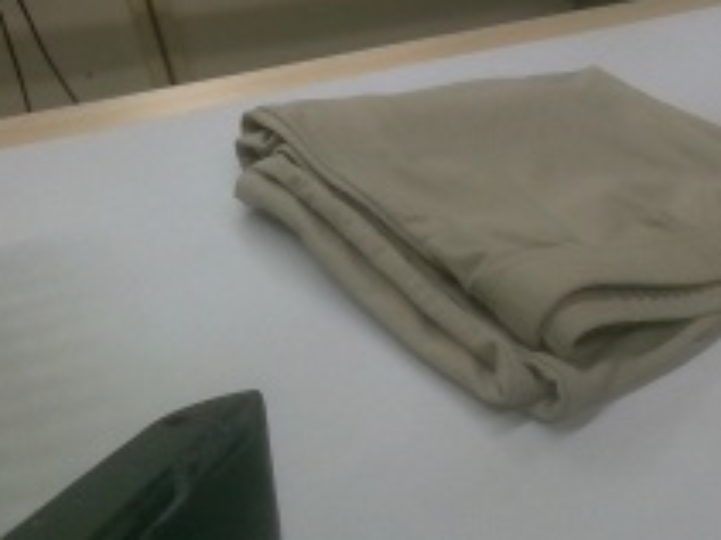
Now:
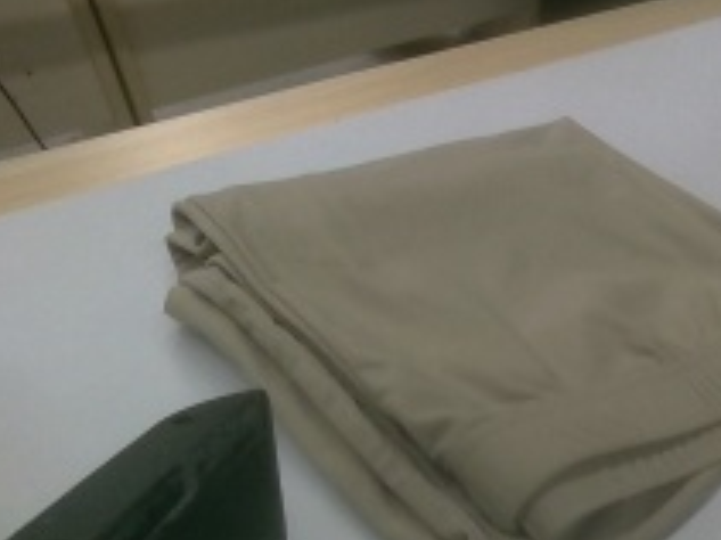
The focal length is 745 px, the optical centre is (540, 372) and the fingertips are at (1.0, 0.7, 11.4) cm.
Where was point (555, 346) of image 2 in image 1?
[576, 218]
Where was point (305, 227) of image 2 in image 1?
[361, 128]
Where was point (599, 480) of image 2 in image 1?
[611, 306]
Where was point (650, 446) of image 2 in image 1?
[657, 288]
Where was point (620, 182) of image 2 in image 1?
[639, 110]
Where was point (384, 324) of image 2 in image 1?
[427, 198]
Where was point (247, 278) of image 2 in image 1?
[309, 161]
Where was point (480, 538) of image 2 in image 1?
[507, 349]
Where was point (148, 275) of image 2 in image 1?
[214, 176]
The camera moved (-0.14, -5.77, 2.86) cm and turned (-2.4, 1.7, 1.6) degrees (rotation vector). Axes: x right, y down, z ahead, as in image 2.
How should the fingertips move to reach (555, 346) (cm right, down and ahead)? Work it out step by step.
Match in image 1: (576, 218)
Lens distortion: small
With the camera's turn undone = (576, 218) rotated by (2.4, -1.7, -1.6) degrees = (549, 185)
Disparity in y = 185 − 346 = -161 px
Pixels from centre = 185 − 372 = -187 px
Depth = (focal length × move down − pixels from centre × move ahead) ÷ disparity = (745 × (-5.77) − (-187) × 2.86) ÷ (-161) = (-4298.65 − (-534.82)) ÷ (-161) = -3763.83 ÷ (-161) = 23.4 cm
Right of the camera = (x − centre x) × depth ÷ focal length = (555 − 540) × 23.4 ÷ 745 = 0.5 cm
Down from the camera = (y − centre y) × depth ÷ focal length = (346 − 372) × 23.4 ÷ 745 = -0.8 cm
Offset = (right, down, depth) − fingertips = (0.5, -0.8, 23.4) − (1.0, 0.7, 11.4) = (-0.5, -1.5, 12.0) cm
Between the fingers? no
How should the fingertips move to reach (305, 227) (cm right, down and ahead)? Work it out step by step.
Match in image 1: (361, 128)
Lens distortion: small
With the camera's turn undone = (361, 128) rotated by (2.4, -1.7, -1.6) degrees = (327, 96)
Disparity in y = 96 − 227 = -131 px
Pixels from centre = 96 − 372 = -276 px
Depth = (focal length × move down − pixels from centre × move ahead) ÷ disparity = (745 × (-5.77) − (-276) × 2.86) ÷ (-131) = (-4298.65 − (-789.36)) ÷ (-131) = -3509.29 ÷ (-131) = 26.8 cm
Right of the camera = (x − centre x) × depth ÷ focal length = (305 − 540) × 26.8 ÷ 745 = -8.5 cm
Down from the camera = (y − centre y) × depth ÷ focal length = (227 − 372) × 26.8 ÷ 745 = -5.2 cm
Offset = (right, down, depth) − fingertips = (-8.5, -5.2, 26.8) − (1.0, 0.7, 11.4) = (-9.5, -5.9, 15.4) cm
Between the fingers? no
